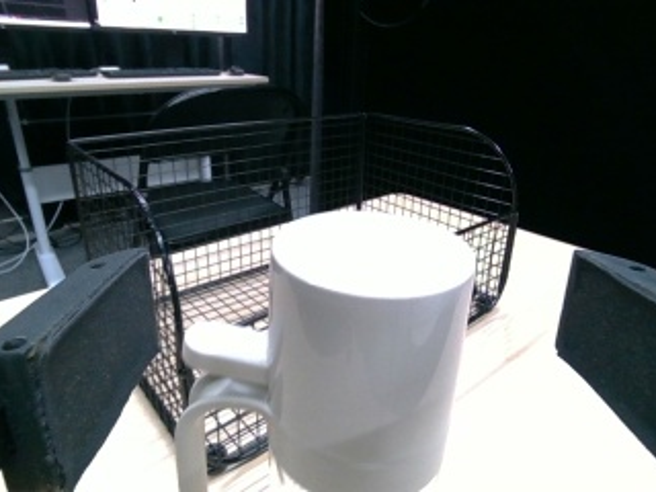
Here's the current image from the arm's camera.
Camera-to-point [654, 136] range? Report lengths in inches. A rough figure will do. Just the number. 41
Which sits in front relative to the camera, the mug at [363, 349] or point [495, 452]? mug at [363, 349]
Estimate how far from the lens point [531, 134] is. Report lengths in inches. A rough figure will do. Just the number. 49
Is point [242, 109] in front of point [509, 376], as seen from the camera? no
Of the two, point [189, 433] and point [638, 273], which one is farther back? point [189, 433]
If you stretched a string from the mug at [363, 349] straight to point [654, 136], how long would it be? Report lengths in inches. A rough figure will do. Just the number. 49
